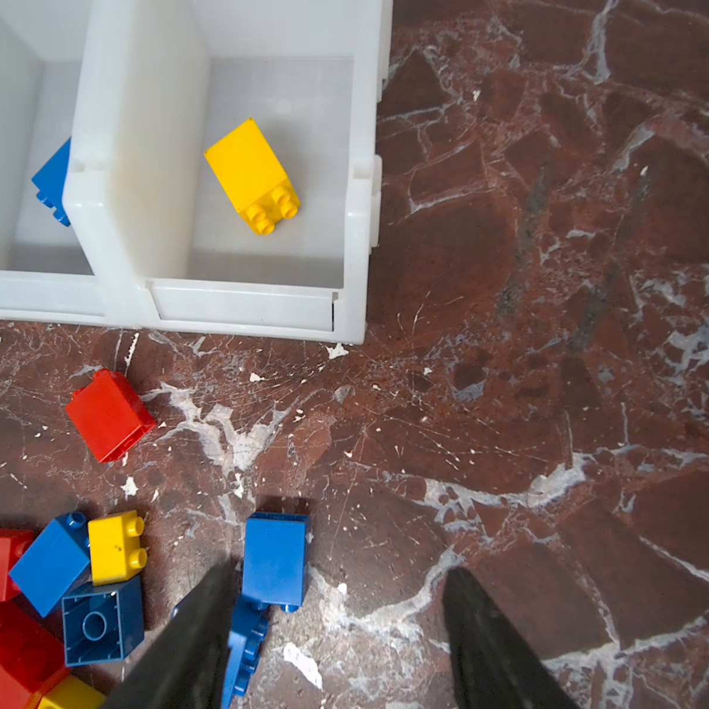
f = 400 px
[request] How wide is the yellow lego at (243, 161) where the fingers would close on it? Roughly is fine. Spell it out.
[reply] thirty-two millimetres
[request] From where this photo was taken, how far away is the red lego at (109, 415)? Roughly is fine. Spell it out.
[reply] two hundred twenty-five millimetres
